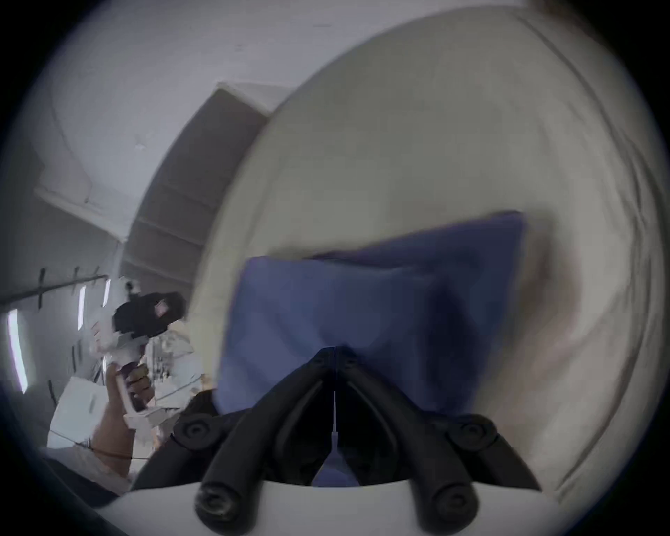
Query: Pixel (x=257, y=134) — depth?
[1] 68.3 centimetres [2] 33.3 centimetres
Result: 1
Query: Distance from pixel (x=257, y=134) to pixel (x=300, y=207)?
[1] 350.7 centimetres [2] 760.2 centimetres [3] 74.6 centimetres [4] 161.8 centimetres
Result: 3
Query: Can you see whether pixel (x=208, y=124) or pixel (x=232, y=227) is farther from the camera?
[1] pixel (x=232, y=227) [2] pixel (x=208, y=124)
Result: 2
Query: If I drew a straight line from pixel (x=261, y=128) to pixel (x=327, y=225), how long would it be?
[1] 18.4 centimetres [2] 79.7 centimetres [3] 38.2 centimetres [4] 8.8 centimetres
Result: 2
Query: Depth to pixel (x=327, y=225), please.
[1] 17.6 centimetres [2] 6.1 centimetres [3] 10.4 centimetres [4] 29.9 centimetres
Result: 1
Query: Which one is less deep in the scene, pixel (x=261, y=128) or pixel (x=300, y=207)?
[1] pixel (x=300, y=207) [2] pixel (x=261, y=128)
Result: 1
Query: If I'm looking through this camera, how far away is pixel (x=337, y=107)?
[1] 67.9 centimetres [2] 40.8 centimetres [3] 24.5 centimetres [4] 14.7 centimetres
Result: 3
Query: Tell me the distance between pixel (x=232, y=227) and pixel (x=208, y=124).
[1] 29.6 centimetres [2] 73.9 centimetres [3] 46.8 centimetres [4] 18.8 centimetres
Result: 2
